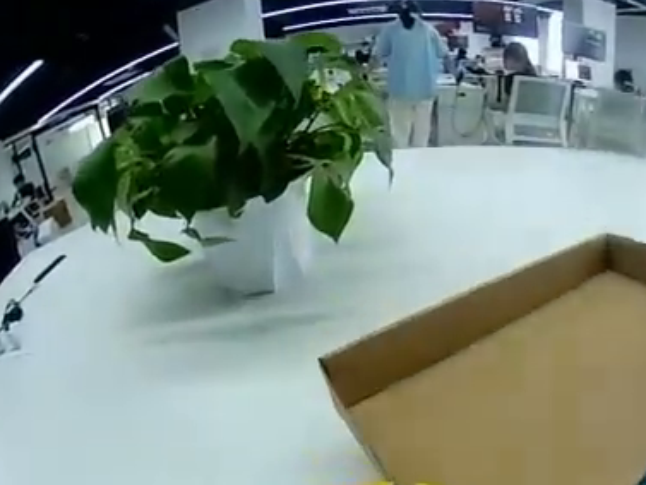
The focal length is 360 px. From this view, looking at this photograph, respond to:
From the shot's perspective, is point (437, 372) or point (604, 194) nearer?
point (437, 372)

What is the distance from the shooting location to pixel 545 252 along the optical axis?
0.412 m

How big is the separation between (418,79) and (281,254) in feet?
7.644

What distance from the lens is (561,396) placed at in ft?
0.503

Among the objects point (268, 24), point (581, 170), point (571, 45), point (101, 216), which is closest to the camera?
point (101, 216)

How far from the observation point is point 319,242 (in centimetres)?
52.9

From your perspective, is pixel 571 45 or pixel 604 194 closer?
pixel 604 194

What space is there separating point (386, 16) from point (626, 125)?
4.211 m

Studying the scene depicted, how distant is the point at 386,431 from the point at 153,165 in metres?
0.292

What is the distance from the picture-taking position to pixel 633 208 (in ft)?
1.644

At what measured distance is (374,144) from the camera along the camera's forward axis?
41.9cm

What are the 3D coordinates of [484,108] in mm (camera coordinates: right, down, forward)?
(1206, -1132, 2566)

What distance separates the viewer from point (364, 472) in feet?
0.718

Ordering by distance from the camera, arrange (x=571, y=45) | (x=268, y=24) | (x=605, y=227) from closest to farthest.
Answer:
(x=605, y=227), (x=571, y=45), (x=268, y=24)

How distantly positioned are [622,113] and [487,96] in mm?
1175

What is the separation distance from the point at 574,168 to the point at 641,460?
79.8 cm

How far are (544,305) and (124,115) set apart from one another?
1.416ft

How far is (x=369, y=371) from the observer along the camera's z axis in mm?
199

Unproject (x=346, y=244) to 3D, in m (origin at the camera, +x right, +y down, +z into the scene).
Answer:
(0.034, 0.003, 0.512)

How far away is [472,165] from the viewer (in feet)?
2.448

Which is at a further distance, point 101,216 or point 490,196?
point 490,196

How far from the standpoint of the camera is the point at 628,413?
0.123m

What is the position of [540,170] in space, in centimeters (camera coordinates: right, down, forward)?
(46.4, -18.2, 68.7)
